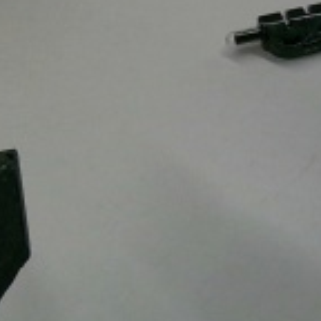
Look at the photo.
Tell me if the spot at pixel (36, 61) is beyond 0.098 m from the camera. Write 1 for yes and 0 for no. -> 1
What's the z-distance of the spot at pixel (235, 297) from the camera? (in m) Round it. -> approximately 0.12 m
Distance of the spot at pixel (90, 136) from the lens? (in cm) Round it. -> approximately 16 cm
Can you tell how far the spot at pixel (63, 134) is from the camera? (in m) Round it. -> approximately 0.16 m
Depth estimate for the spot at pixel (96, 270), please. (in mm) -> approximately 133 mm
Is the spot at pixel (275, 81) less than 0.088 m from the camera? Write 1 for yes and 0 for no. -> 0
